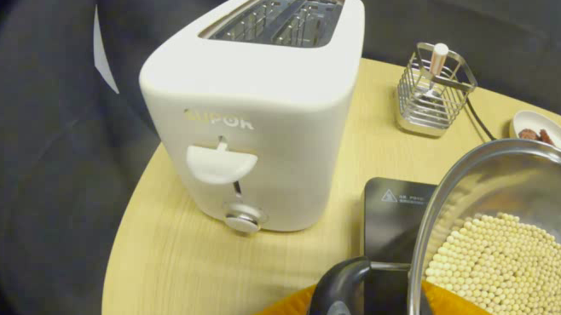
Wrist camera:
Query: whats closer to the camera the white toaster @ [253, 111] or the spot at pixel [230, 231]
Result: the white toaster @ [253, 111]
Query: What distance is the spot at pixel [384, 163] from the camera at? Report lengths in cm.
Result: 30.6 centimetres
Query: What's the camera's distance to the black induction cooktop @ [394, 214]? Report lengths in cm.
Result: 20.9 centimetres
Query: How far off is the spot at pixel [396, 81] from whoever took this picture? Report lengths in cm.
Result: 41.8 centimetres
Query: Would you say the steel pot @ [534, 231] sits under 36 centimetres away from the camera? (Y/N)
Result: Y
Query: depth from camera for the spot at pixel [234, 24]
Report lengths in cm.
Result: 18.3 centimetres
Query: Is the spot at pixel [420, 1] farther from the camera than the spot at pixel [327, 252], or is it the other way around?
Result: the spot at pixel [420, 1]
